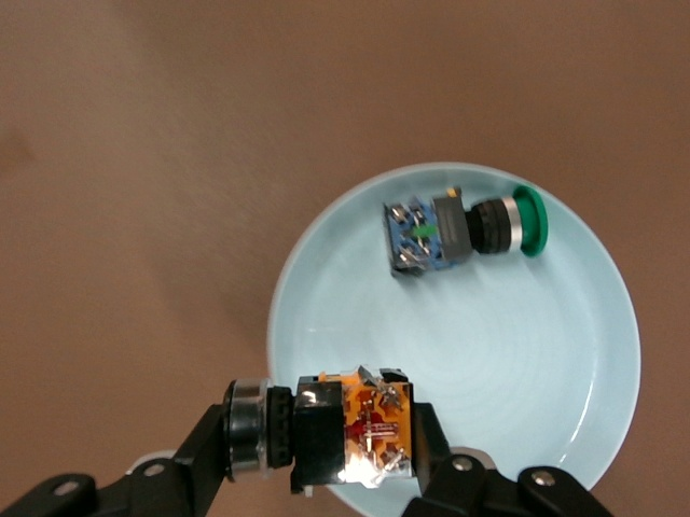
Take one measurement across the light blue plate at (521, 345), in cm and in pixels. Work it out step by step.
Physical size ≈ 18.3 cm
Opposite edges: (299, 241), (638, 377)
Size in pixels = √((638 - 299)² + (377 - 241)²) = 365 px
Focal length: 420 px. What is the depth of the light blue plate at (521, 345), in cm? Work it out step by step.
Depth = focal length × physical size / size in pixels = 420 × 18.3 / 365 = 21.1 cm
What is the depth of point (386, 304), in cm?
22.7
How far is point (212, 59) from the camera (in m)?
0.26
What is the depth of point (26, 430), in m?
0.22
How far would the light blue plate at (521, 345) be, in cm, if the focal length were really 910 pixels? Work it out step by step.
Depth = focal length × physical size / size in pixels = 910 × 18.3 / 365 = 45.6 cm
